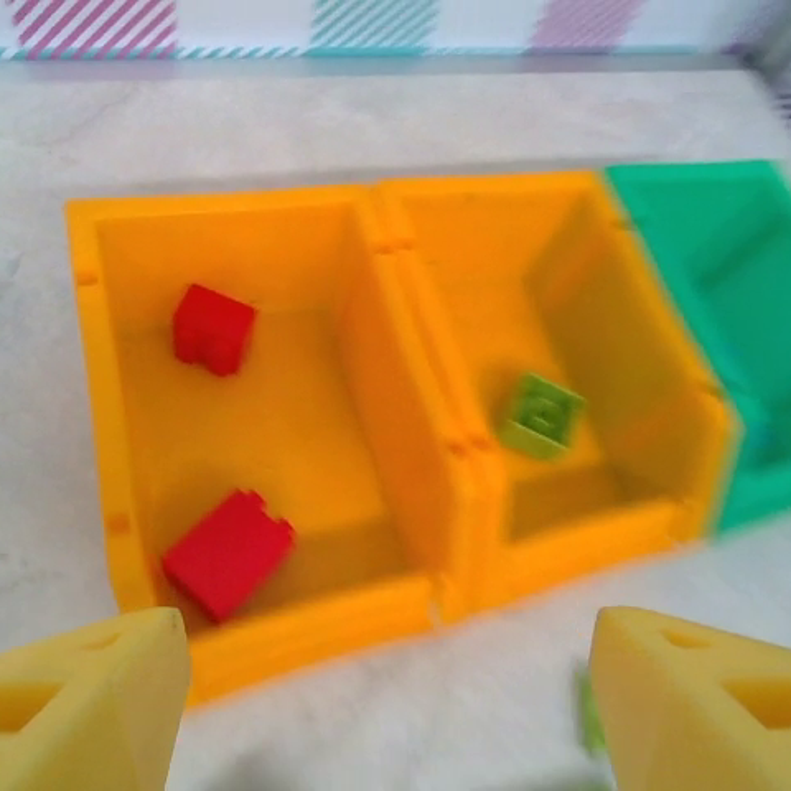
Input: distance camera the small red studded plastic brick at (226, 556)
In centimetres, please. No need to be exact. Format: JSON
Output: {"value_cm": 24}
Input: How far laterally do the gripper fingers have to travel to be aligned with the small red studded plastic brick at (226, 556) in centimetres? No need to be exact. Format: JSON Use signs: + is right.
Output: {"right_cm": -6}
